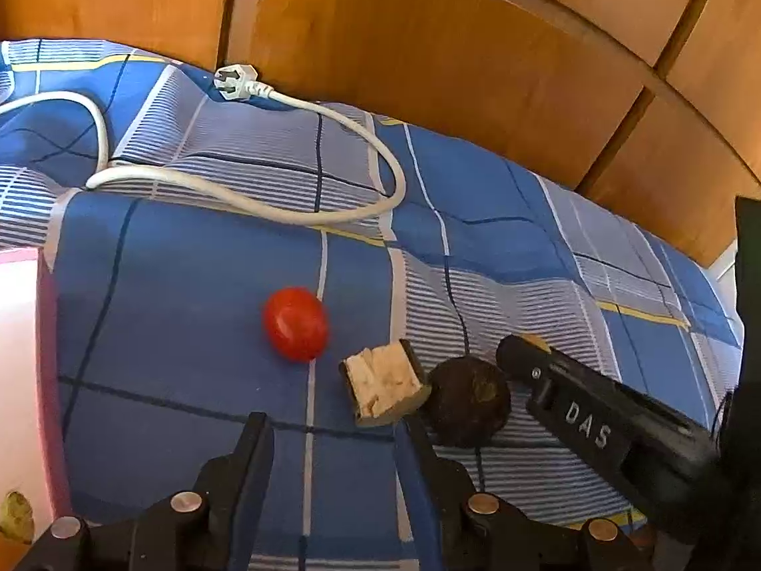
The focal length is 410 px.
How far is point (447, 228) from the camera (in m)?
0.245
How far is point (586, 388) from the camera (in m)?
0.101
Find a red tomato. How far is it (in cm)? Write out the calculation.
Location: (296, 322)
Opposite edges: (288, 288), (303, 362)
Size in pixels = √((303 − 288)² + (362 − 288)²) = 76 px
True size ≈ 3.0 cm
Depth = focal length × true size ÷ size in pixels = 410 × 3.0 ÷ 76 = 16.2 cm
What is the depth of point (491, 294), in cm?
22.7
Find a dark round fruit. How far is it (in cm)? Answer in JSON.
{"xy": [467, 406], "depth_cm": 15.8}
